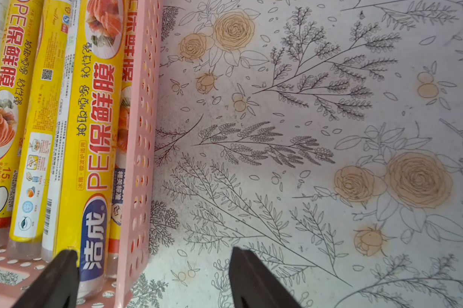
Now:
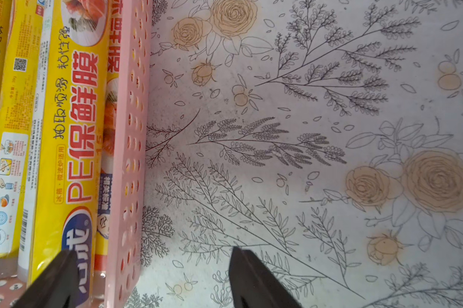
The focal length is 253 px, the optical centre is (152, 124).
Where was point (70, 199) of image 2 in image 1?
[90, 186]
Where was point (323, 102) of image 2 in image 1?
[313, 108]
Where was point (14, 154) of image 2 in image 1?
[40, 151]
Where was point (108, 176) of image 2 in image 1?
[122, 171]
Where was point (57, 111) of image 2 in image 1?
[80, 113]
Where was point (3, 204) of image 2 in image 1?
[29, 195]
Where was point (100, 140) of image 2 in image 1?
[115, 138]
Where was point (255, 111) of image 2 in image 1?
[252, 116]
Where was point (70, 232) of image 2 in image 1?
[89, 215]
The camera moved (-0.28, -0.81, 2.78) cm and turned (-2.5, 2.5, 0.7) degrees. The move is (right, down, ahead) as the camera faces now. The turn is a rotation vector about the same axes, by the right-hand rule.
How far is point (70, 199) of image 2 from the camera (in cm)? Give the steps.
Match in image 1: (90, 186)
Lens distortion: small, but non-square pixels can throw off triangulation
Estimated depth ≈ 16.0 cm
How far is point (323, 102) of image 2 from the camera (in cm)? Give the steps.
Match in image 1: (313, 108)
Lens distortion: small
Corrected for the turn = (313, 108) rotated by (2.5, -2.5, -0.7) degrees = (298, 96)
Disparity in x = 298 - 323 = -25 px
Pixels from centre = 298 - 152 = 146 px
Depth = (focal length · move right - pixels from centre · move ahead) / disparity = (253 · (-0.28) - 146 · 2.78) / (-25) = (-70.84 - 405.88) / (-25) = -476.72 / (-25) = 19.1 cm
